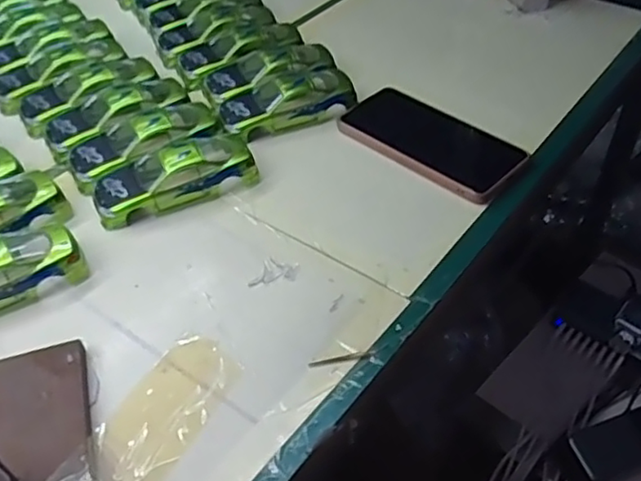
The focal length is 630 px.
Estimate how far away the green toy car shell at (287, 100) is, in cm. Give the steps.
Opposite edges: (219, 117), (352, 84)
True size ≈ 12.7 cm
Apparent size = √((352 − 219)² + (117 − 84)²) = 137 px
Depth = focal length × true size / apparent size = 630 × 12.7 / 137 = 58.4 cm
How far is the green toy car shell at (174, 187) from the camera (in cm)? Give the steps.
Opposite edges: (93, 204), (251, 151)
True size ≈ 13.6 cm
Apparent size = √((251 − 93)² + (204 − 151)²) = 167 px
Depth = focal length × true size / apparent size = 630 × 13.6 / 167 = 51.3 cm
